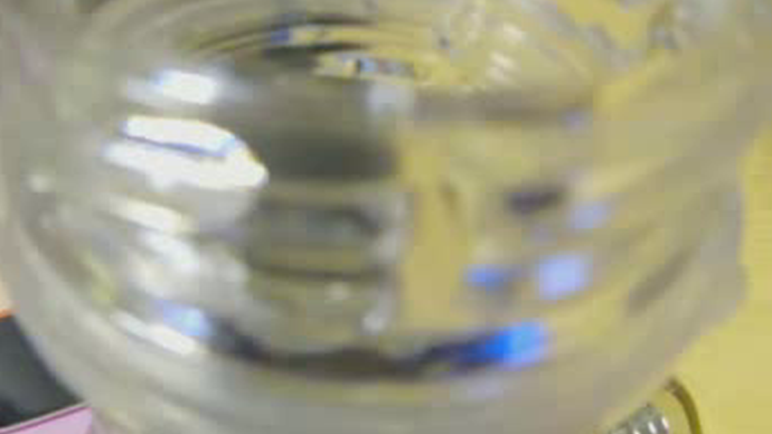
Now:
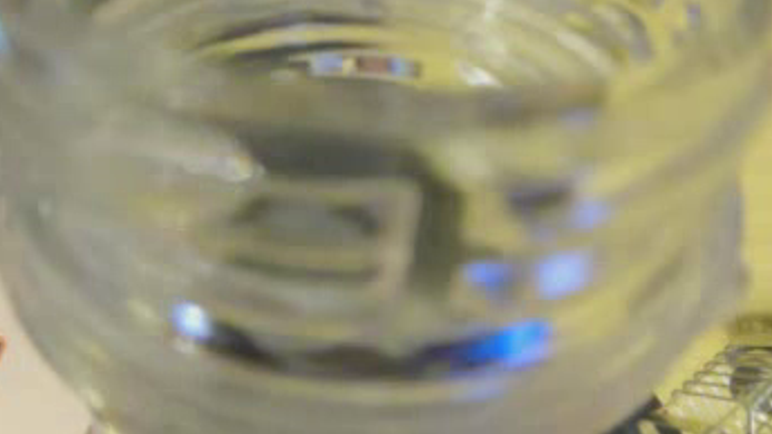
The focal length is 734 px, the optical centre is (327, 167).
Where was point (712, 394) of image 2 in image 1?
hidden
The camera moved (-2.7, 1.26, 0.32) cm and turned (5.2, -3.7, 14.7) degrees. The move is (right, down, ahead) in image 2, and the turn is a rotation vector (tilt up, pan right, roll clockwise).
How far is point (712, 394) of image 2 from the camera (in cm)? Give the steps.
In image 1: hidden, so can't triangulate
Estimated depth ≈ 33.4 cm
